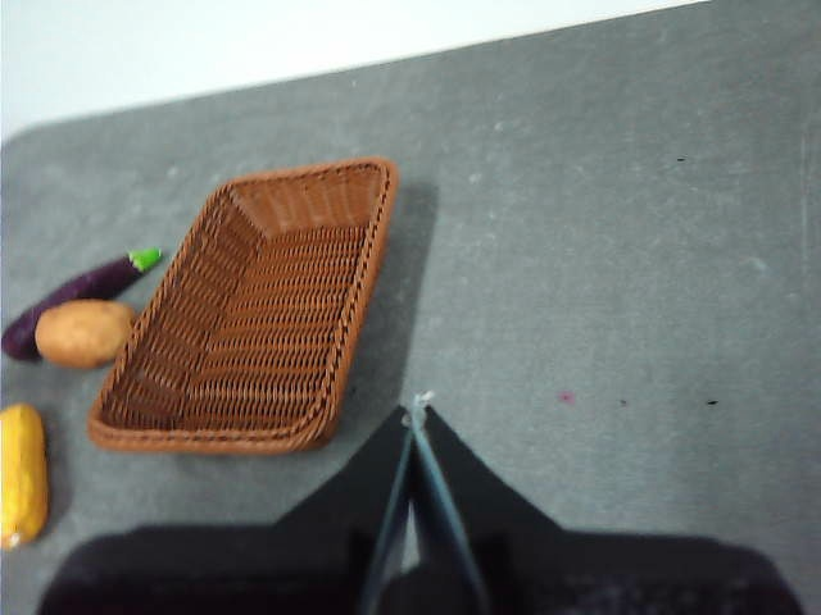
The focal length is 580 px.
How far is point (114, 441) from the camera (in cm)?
39.3
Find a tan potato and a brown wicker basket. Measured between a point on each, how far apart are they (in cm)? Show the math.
Tan potato: at (84, 332), depth: about 50.6 cm
Brown wicker basket: at (235, 359), depth: about 48.7 cm
Offset across the image: about 13.9 cm
Depth offset = 50.6 - 48.7 = 1.9 cm
Distance = sqrt(offset across the image^2 + depth offset^2) = sqrt(13.9^2 + 1.9^2) = 14.0 cm
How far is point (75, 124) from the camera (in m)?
0.92
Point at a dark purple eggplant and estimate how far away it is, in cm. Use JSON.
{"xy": [104, 282], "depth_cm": 58.5}
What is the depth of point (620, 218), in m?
0.48
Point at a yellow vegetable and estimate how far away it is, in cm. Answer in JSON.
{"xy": [23, 442], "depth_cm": 46.1}
